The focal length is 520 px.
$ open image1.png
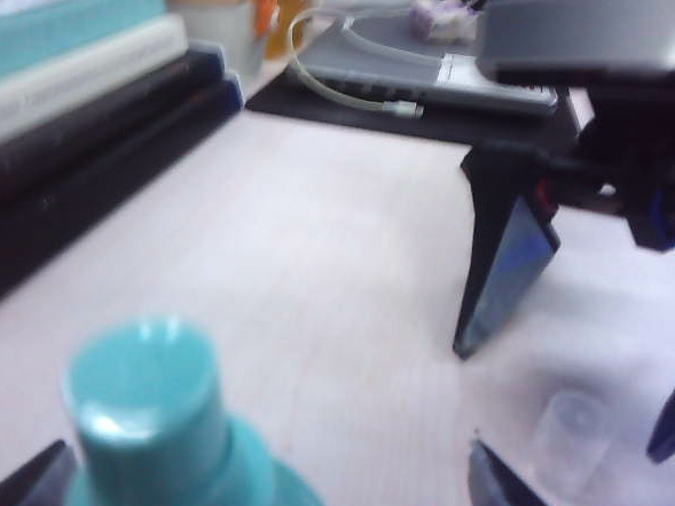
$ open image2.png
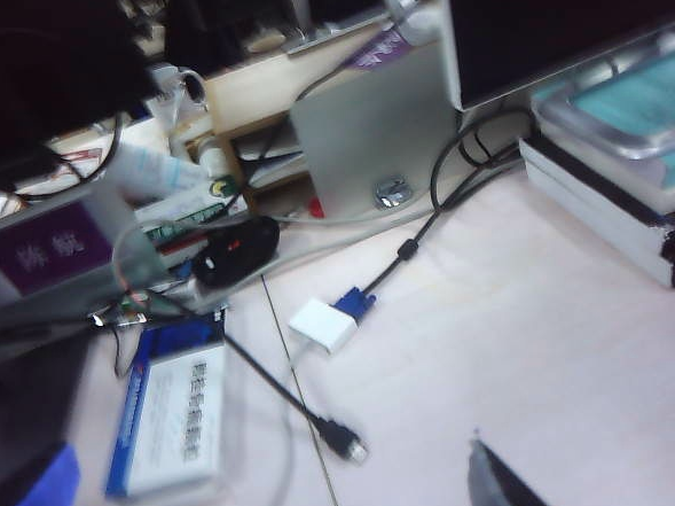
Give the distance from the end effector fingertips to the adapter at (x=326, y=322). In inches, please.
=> 16.4 inches
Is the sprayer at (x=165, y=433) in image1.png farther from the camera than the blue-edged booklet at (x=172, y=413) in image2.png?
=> no
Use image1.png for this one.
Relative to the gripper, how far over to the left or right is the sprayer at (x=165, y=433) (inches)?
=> left by 0.2 inches
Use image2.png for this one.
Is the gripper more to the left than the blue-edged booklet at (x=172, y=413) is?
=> no
